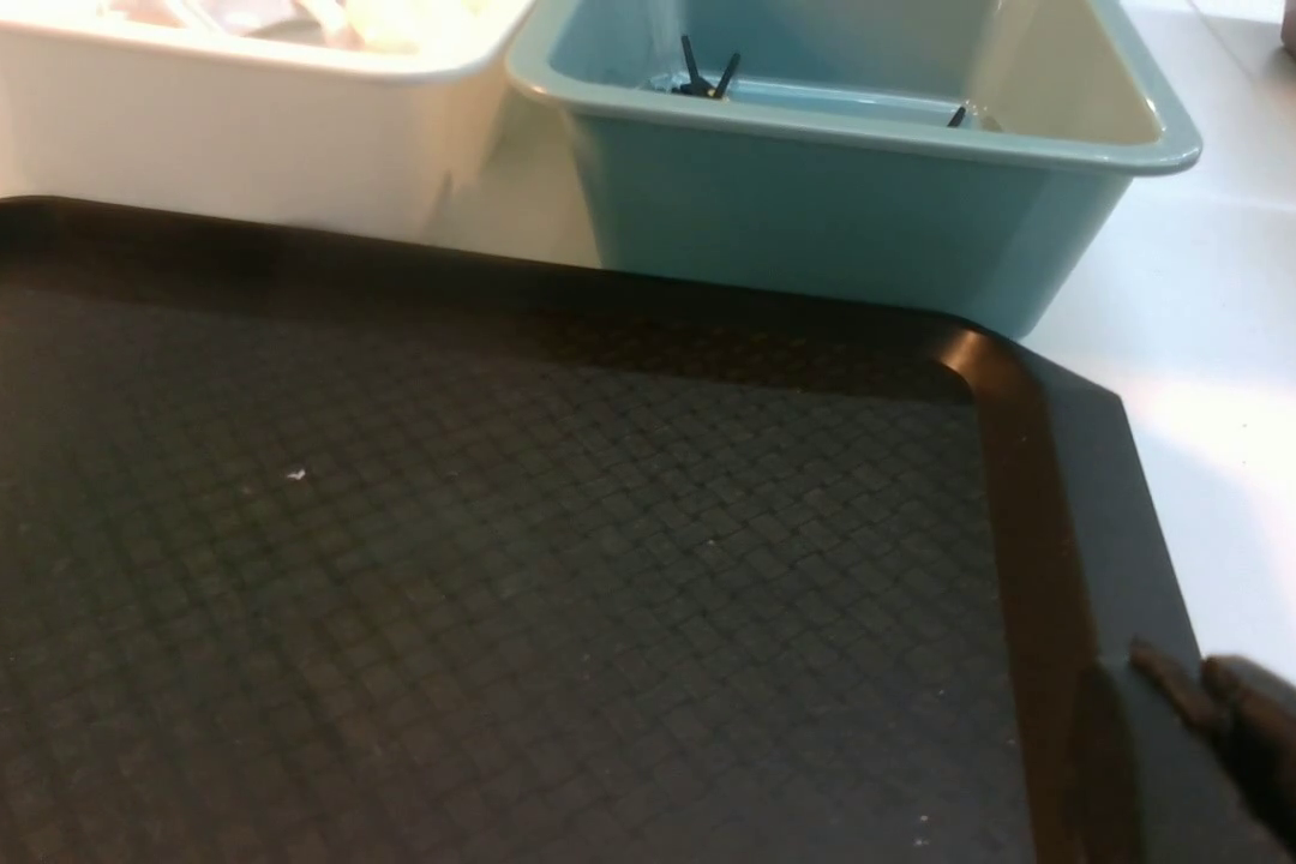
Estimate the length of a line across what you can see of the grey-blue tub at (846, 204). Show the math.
Real span: about 19.6 cm
Edges: (579, 169), (1182, 169)
Span in pixels = 1182 - 579 = 603 px
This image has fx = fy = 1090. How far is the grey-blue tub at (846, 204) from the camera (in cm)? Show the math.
Depth = focal length * real span / span in pixels = 1090 * 19.6 / 603 = 35.4 cm
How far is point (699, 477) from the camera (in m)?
0.34
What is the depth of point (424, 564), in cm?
30.3
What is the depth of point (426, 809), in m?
0.25
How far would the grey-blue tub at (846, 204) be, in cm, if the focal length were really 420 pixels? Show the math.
Depth = focal length * real span / span in pixels = 420 * 19.6 / 603 = 13.7 cm
